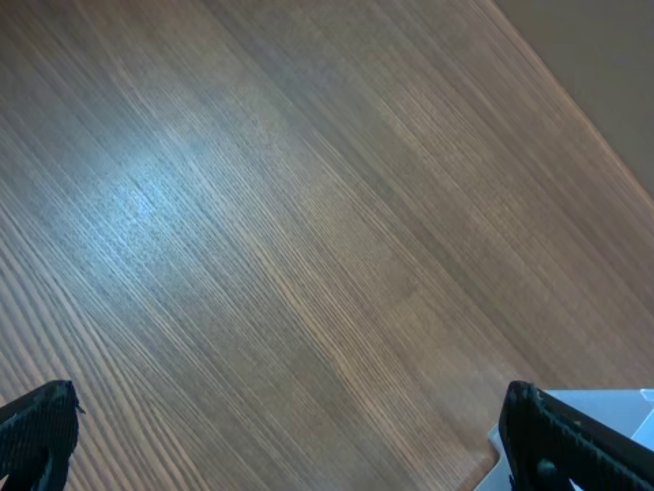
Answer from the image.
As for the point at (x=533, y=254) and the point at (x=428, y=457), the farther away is the point at (x=533, y=254).
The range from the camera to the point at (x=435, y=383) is 36.7 cm.
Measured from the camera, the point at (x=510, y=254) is 41.7 cm away.
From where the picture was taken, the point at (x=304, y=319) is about 34.8 cm away.
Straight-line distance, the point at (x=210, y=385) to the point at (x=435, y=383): 18.0 cm.
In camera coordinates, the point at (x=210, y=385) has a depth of 31.7 cm.
